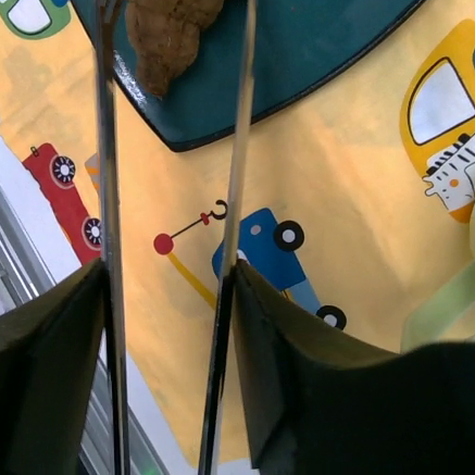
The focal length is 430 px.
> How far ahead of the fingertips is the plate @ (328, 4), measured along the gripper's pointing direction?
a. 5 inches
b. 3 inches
a.
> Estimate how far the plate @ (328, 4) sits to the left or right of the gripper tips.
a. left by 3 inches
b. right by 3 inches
b.
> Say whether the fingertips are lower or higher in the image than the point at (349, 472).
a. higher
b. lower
a.
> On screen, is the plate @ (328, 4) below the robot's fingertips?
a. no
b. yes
a.
